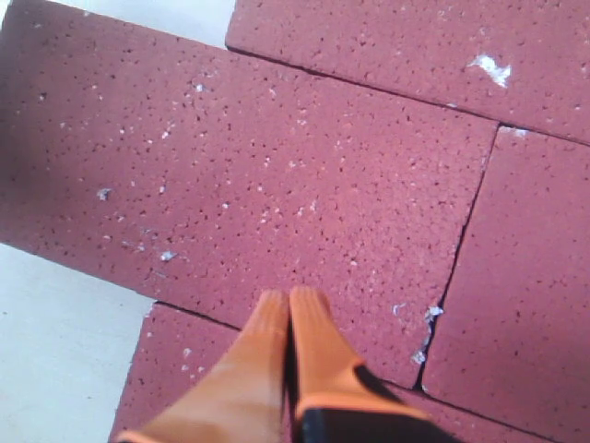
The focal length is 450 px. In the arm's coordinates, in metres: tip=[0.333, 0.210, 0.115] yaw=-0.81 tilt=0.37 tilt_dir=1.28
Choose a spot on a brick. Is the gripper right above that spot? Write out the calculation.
Brick: pixel (276, 175)
Going straight down, the gripper lands at: (323, 267)
Offset right in the image ≈ -0.023 m
Offset up in the image ≈ 0.040 m
Image right, in the arm's axes = (cos(yaw), sin(yaw)) = (cos(-0.81), sin(-0.81)) = (0.689, -0.724)
Image up, in the arm's axes = (-sin(yaw), cos(yaw)) = (0.724, 0.689)
Move = offset right · image right + offset up · image up = -0.023 · (0.689, -0.724) + 0.040 · (0.724, 0.689) = (0.013, 0.044) m
New position = tip + move = (0.333, 0.210) + (0.013, 0.044) = (0.346, 0.254) m
Length of the move = √(0.013² + 0.044²) = 0.046 m
Lined up (within 0.02 m)? 0.046 ≥ 0.02, so no
